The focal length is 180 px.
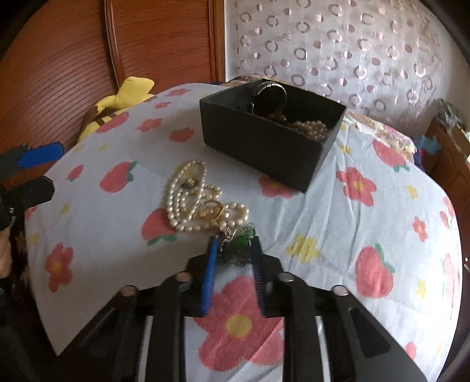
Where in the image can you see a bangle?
[272, 94]

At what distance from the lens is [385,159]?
201mm

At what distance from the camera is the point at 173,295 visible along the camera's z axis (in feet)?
0.21

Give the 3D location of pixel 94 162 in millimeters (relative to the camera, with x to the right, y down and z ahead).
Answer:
(-200, -51, 199)

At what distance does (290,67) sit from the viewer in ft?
4.94

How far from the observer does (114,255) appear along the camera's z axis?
0.399 ft

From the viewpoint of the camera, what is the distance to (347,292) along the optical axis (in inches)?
2.39

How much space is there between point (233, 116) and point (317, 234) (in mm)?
123

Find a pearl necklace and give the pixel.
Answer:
[188,206]

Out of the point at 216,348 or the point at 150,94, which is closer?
the point at 216,348

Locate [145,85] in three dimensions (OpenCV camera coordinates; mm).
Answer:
(-320, -404, 500)

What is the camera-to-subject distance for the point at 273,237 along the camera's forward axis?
134 mm

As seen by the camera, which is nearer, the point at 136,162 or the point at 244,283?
the point at 244,283

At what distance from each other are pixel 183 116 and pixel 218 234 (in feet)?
0.70

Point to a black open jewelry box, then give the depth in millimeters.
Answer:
(270,138), 140 millimeters

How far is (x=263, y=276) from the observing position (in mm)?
80

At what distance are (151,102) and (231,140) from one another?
0.27 meters

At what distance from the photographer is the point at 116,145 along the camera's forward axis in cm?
22.1

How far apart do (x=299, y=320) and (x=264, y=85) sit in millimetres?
230

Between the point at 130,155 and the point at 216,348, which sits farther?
the point at 130,155
